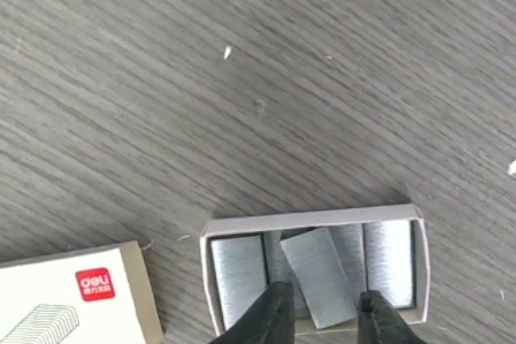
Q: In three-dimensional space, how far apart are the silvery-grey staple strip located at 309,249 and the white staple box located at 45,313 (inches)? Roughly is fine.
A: 3 inches.
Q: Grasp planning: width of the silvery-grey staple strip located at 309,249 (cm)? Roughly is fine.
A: 1 centimetre.
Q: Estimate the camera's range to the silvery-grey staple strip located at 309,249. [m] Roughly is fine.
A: 0.15 metres.
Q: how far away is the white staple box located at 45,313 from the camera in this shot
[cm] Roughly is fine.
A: 15 centimetres.
